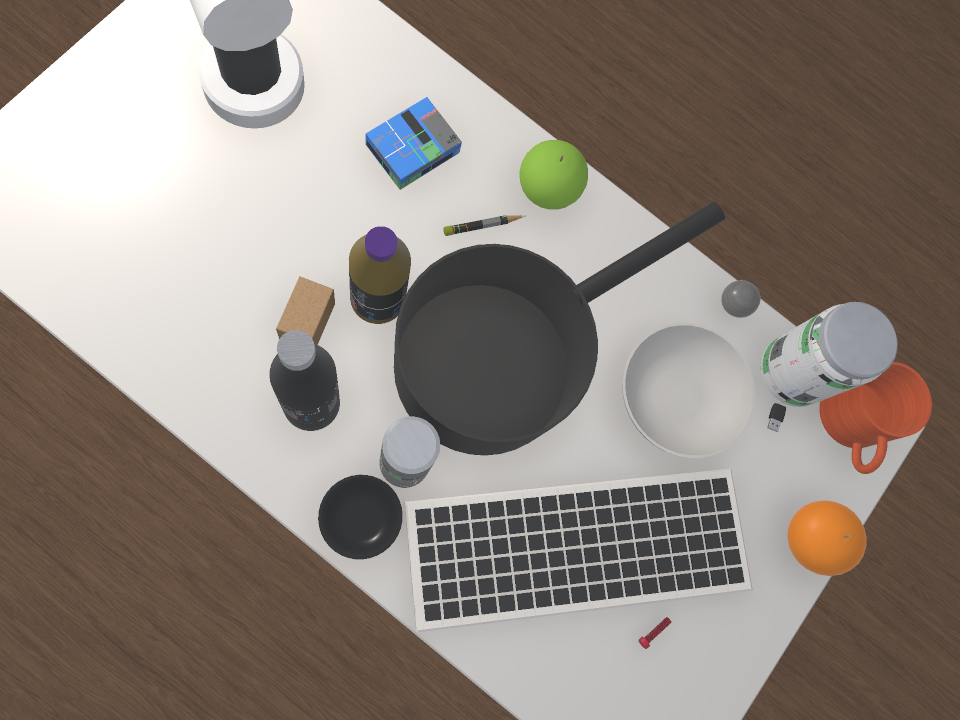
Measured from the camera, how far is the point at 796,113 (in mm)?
2165

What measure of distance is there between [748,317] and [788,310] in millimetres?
1089

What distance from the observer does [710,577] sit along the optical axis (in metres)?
0.929

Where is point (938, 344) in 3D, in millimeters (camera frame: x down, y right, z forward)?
(-36, 1075, 2063)

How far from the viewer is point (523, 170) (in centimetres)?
97.8

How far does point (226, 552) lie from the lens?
68.70 inches

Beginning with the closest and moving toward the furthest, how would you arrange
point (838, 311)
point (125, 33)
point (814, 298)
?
1. point (838, 311)
2. point (125, 33)
3. point (814, 298)

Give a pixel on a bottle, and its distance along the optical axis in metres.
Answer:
(378, 275), 0.836 metres

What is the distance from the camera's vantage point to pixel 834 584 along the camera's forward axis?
74.45 inches

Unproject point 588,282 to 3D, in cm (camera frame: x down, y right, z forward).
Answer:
(-7.8, 10.9, 88.2)

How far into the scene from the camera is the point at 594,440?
96.3cm

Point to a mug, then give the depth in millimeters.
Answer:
(886,405), 1008 millimeters

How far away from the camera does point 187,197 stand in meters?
0.969

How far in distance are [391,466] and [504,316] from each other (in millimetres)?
256

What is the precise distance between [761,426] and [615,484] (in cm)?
19.0

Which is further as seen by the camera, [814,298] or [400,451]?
[814,298]

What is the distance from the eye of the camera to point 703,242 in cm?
204.7

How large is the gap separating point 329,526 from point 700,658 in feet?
1.348

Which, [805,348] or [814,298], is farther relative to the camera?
[814,298]
